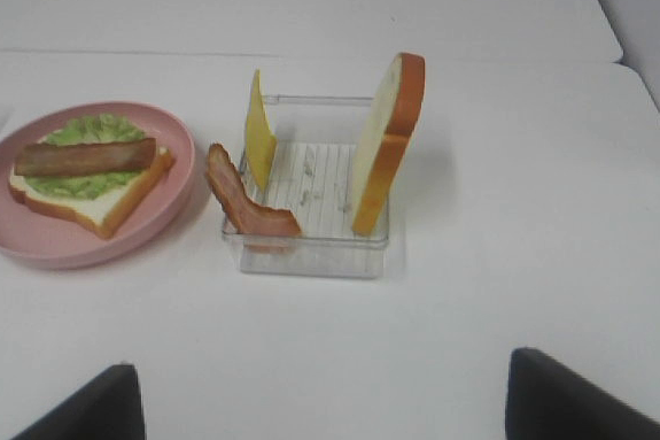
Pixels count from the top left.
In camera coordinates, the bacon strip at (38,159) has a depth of 53.8 centimetres.
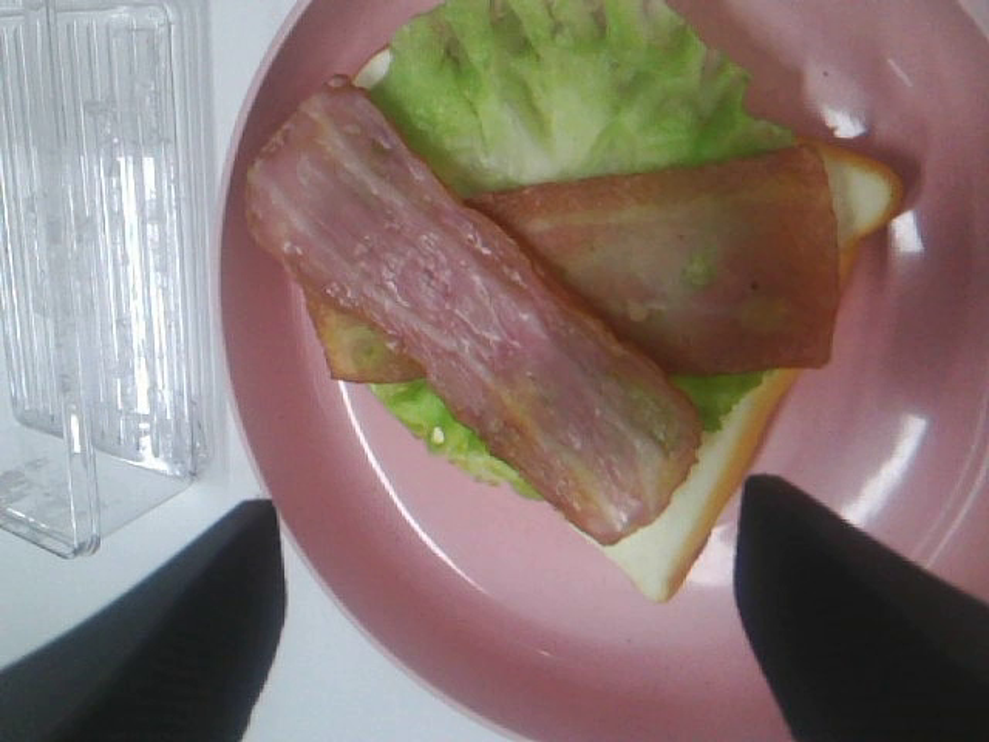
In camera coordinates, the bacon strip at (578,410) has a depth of 17.0 centimetres.
